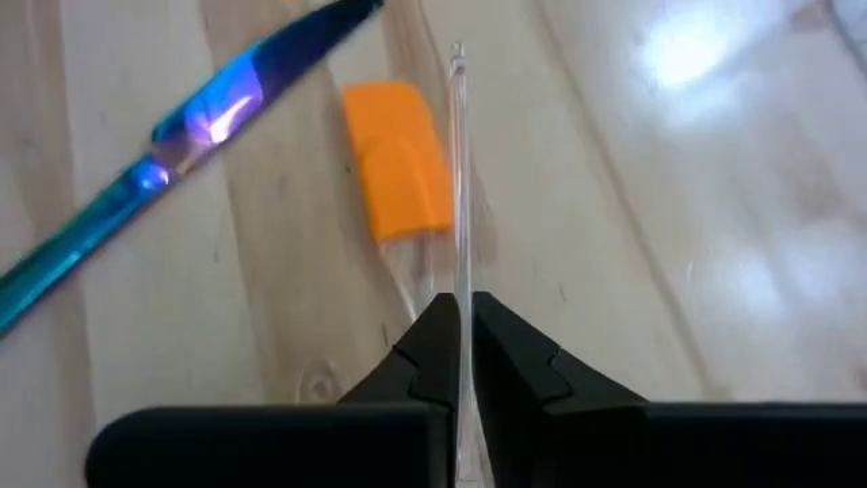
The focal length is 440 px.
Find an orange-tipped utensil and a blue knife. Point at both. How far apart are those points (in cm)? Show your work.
Orange-tipped utensil: at (400, 156), depth ≈ 15.3 cm
Blue knife: at (176, 129), depth ≈ 14.5 cm
Gap across the image ≈ 7.3 cm
Depth gap = 15.3 - 14.5 = 0.8 cm
Total distance = √(gap across the image² + depth gap²) = √(7.3² + 0.8²) = 7.3 cm
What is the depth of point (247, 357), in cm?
13.1
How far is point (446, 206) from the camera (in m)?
0.153
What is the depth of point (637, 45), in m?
0.202
